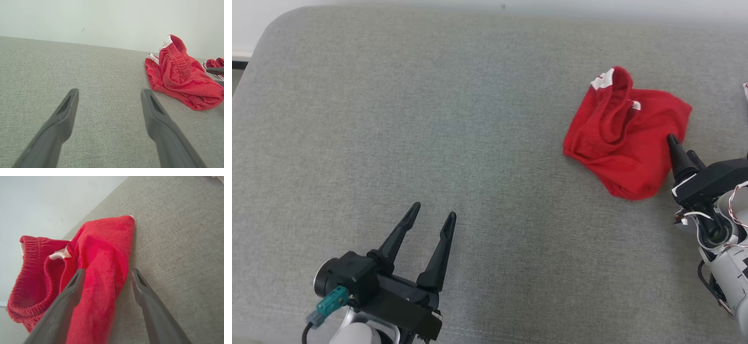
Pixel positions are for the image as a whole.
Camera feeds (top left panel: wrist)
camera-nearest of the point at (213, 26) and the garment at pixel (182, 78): garment at pixel (182, 78)
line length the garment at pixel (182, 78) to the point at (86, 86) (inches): 6.9
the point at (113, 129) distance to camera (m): 0.215
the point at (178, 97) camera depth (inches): 11.8
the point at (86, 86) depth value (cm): 27.0
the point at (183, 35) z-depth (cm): 64.9
